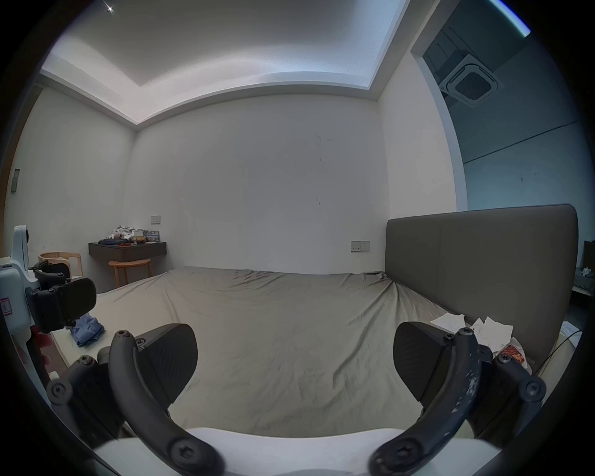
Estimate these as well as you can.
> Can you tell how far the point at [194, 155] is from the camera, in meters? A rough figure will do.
It's about 1.55 m away.
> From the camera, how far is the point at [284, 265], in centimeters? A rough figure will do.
Roughly 157 cm.
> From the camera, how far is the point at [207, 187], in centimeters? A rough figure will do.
Roughly 156 cm from the viewpoint.
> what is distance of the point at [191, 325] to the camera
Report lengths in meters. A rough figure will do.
Approximately 0.59 m.
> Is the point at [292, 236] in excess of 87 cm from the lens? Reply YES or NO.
YES
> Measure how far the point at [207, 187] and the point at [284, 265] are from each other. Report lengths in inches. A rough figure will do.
That's roughly 43 in.
